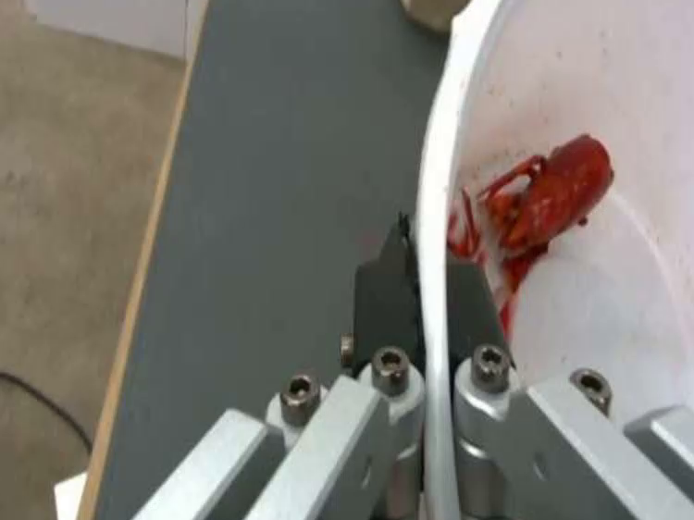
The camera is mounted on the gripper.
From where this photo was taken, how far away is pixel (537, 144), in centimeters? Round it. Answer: The depth is 20 cm.
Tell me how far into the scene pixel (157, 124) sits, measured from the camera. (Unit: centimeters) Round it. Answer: Looks like 131 cm.
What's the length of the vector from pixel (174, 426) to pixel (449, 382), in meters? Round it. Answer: About 0.16 m, straight-line.
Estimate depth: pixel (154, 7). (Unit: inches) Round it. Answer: I'd say 53 in.
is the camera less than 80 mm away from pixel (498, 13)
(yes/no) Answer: no
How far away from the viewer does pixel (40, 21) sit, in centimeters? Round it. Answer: Its depth is about 136 cm.
